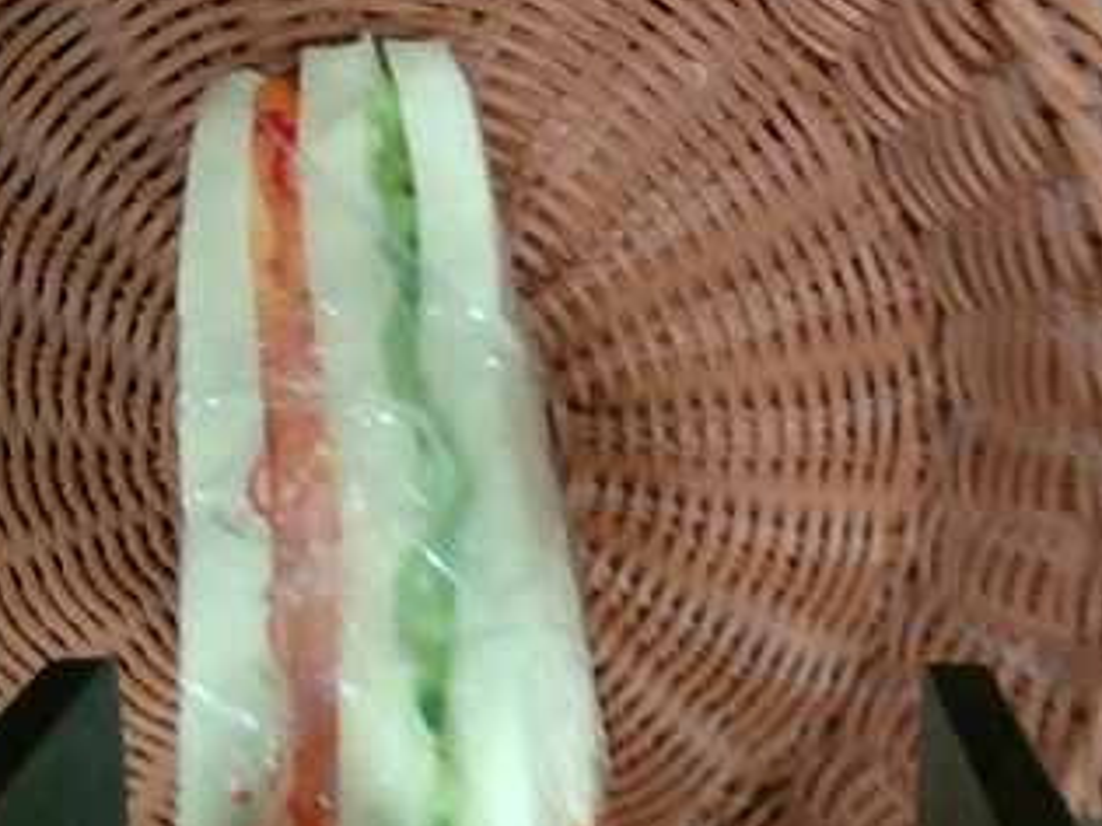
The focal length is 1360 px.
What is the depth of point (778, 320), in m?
0.258
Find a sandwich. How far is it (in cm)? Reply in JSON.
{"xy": [393, 757], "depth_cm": 16.7}
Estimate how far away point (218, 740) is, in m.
0.170
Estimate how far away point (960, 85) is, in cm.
22.9
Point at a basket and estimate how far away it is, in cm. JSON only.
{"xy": [851, 215], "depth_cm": 25.9}
